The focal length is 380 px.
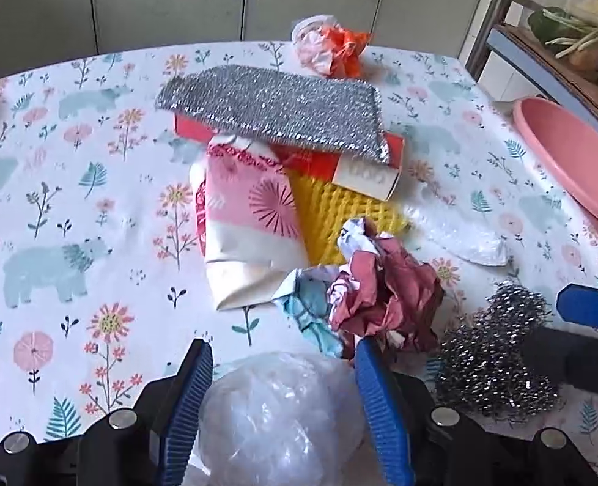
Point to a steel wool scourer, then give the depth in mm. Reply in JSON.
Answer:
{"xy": [498, 357], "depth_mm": 140}

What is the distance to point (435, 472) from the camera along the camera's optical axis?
6.4 centimetres

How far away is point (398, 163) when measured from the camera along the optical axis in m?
0.204

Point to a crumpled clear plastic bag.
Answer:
[280, 440]

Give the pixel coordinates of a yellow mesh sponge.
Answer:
(339,211)

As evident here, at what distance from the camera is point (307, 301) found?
144mm

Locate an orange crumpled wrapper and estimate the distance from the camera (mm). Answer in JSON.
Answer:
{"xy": [332, 46], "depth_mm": 299}

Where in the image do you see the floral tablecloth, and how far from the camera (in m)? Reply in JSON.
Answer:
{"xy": [45, 205], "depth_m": 0.192}

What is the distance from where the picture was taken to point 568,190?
0.947 feet

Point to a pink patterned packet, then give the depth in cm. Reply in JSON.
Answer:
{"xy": [250, 211], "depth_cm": 16.9}

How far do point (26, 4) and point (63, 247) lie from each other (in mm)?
922

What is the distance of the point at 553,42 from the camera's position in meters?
0.469

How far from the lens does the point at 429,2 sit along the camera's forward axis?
3.143 ft

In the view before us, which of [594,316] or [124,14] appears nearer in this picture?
[594,316]

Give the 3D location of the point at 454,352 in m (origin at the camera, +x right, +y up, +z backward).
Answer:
(0.069, -0.048, -0.152)

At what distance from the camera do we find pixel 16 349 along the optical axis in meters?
0.138

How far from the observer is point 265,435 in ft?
0.316

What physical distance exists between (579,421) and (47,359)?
28.4cm

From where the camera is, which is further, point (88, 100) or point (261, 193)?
point (88, 100)

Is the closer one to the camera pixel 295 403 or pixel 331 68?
pixel 295 403

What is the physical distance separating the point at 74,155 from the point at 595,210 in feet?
1.441

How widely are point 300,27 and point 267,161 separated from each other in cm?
19.1

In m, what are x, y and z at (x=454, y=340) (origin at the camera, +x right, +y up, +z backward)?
(0.069, -0.043, -0.154)
